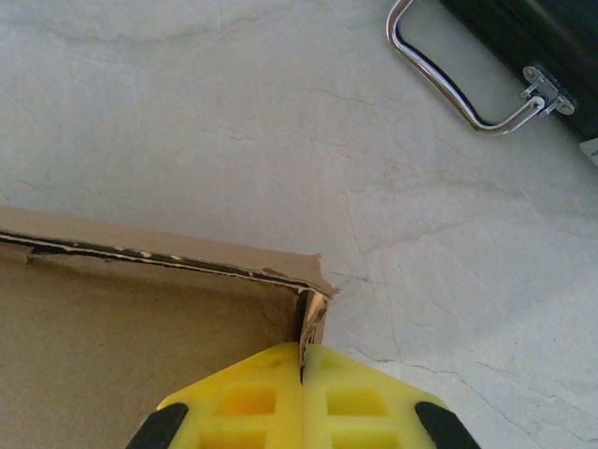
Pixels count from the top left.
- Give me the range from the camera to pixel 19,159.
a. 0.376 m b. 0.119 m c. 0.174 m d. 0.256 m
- d. 0.256 m
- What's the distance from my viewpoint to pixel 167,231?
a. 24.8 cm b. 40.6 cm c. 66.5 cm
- a. 24.8 cm
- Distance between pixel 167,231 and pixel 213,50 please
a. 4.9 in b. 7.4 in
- a. 4.9 in
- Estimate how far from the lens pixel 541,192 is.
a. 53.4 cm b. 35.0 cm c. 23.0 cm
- c. 23.0 cm
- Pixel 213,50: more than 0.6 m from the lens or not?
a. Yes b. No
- b. No
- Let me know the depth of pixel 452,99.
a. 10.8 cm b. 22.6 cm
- b. 22.6 cm
